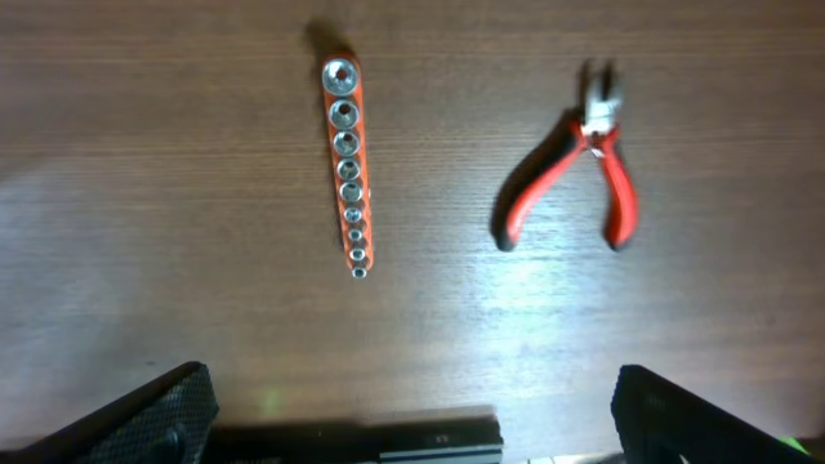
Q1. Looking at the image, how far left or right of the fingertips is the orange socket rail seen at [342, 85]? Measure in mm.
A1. Left by 31mm.

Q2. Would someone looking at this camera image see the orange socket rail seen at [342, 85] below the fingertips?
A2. No.

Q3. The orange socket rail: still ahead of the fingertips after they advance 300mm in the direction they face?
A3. No.

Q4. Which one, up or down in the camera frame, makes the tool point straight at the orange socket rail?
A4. Up.

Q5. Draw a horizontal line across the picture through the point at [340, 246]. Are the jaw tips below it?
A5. Yes.

